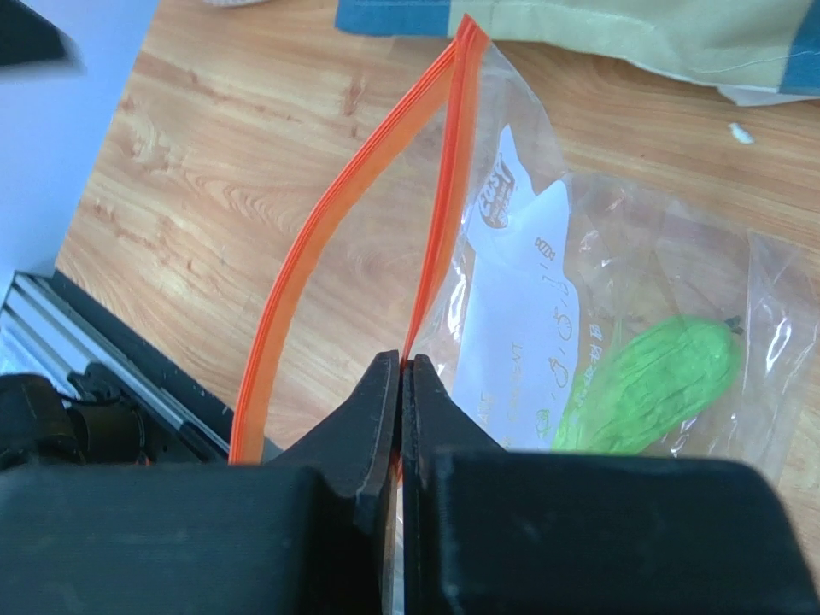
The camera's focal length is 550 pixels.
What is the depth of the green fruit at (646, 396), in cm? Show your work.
Physical size ≈ 4.8 cm
Opposite edges: (617, 351), (670, 432)
Apparent size = √((670 − 617)² + (432 − 351)²) = 97 px
Depth = focal length × physical size ÷ apparent size = 550 × 4.8 ÷ 97 = 27.2 cm
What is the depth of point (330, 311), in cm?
43.9
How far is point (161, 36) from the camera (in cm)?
60.2
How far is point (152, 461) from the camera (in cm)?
49.7
